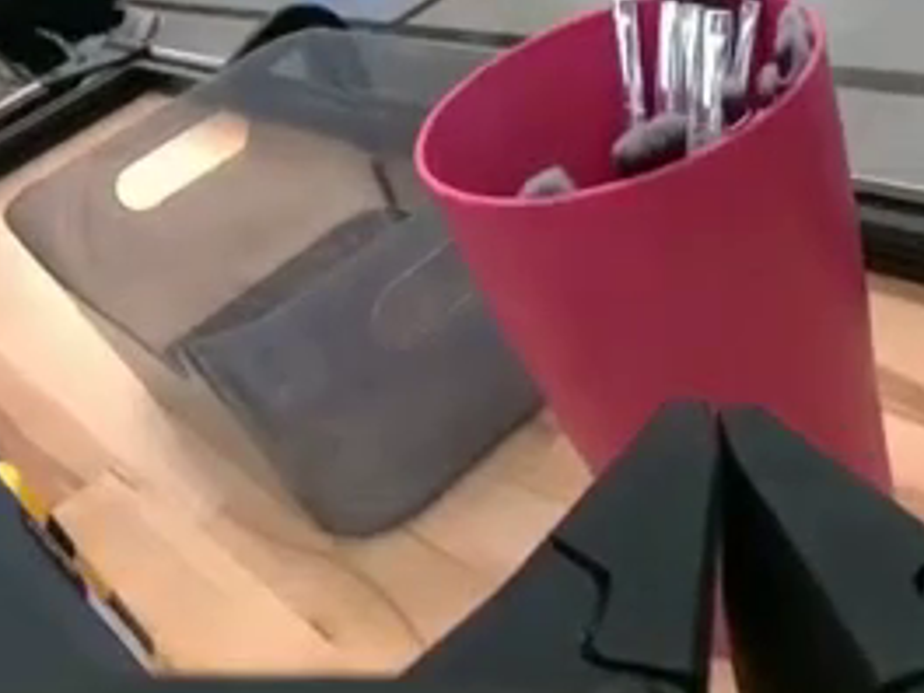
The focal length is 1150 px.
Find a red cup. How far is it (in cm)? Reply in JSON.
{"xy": [673, 246], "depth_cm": 18.3}
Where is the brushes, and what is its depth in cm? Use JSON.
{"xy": [691, 47], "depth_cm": 21.2}
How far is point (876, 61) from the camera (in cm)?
226.8
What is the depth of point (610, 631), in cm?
6.3
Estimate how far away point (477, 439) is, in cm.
33.3
